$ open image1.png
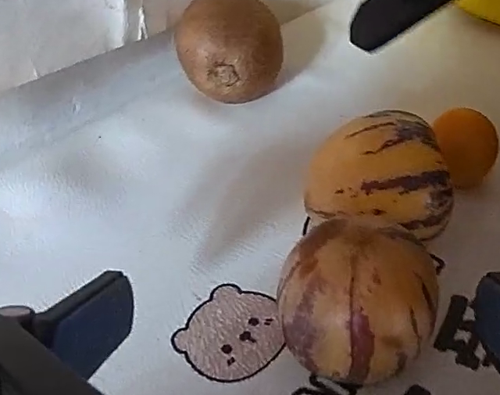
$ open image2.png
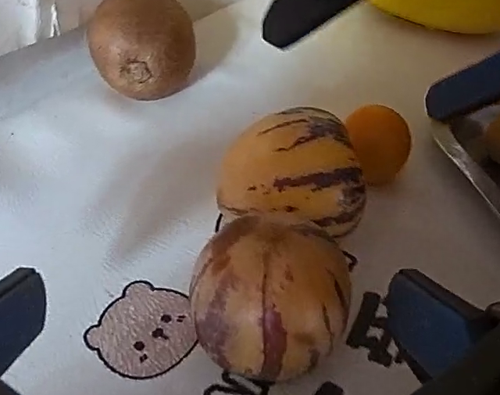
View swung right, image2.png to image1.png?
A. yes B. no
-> B.
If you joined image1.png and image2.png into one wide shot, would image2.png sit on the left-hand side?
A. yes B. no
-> B.
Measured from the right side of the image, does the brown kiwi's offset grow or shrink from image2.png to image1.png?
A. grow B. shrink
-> B.
